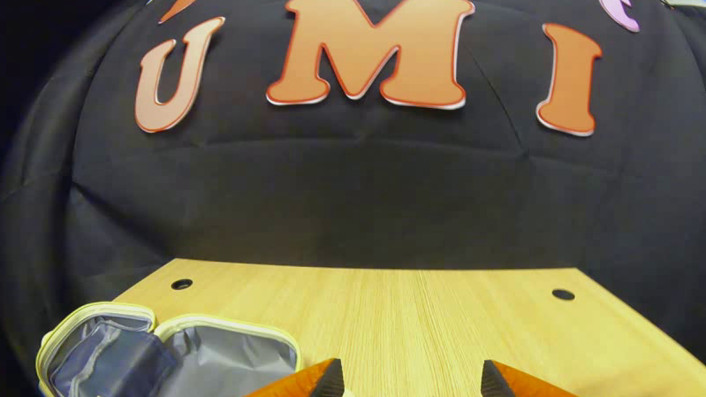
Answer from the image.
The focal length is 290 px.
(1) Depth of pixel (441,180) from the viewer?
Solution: 21.8 in or so.
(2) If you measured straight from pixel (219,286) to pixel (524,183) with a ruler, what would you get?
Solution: roughly 28.7 in
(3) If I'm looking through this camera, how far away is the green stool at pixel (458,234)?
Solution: This image doesn't seem to have a green stool in it.
